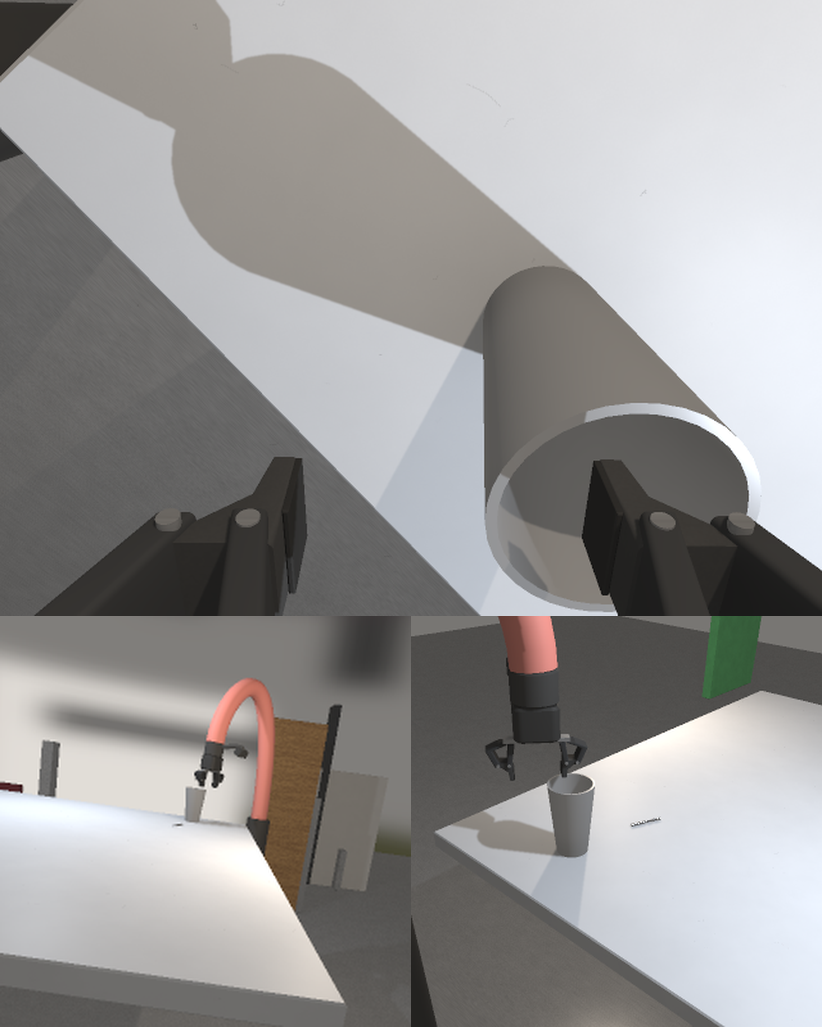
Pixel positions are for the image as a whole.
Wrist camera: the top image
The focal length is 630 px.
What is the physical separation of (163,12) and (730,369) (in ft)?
0.855

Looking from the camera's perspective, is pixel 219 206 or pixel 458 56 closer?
pixel 458 56

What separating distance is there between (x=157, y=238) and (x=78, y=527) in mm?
1179

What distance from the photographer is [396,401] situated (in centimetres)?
27.9

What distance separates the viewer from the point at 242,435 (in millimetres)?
1105

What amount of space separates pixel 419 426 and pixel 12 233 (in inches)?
35.89

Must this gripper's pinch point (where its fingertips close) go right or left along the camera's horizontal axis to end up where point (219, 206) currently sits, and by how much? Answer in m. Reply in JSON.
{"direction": "left", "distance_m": 0.082}

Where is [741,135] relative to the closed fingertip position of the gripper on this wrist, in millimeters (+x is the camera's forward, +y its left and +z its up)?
(83, -112, 107)

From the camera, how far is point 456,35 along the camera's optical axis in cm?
21.5

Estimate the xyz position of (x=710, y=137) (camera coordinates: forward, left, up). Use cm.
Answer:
(22.9, -10.9, 6.2)

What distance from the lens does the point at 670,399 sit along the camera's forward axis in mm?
148

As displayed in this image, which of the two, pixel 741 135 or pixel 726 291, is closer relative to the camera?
pixel 741 135

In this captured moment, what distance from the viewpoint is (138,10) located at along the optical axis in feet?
0.697

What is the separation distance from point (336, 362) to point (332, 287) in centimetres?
3.5

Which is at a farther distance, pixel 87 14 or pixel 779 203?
pixel 779 203

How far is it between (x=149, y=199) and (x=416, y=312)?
0.369 ft

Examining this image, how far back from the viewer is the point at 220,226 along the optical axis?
9.64 inches

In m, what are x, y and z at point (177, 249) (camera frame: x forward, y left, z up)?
(0.249, 0.092, 0.023)

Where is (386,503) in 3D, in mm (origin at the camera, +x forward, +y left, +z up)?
(304, 11, -94)

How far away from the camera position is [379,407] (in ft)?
0.919

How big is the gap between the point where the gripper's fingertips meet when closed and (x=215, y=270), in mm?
150

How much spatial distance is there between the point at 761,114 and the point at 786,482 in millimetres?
176

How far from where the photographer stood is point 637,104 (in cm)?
22.4

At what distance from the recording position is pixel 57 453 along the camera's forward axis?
1.124 meters
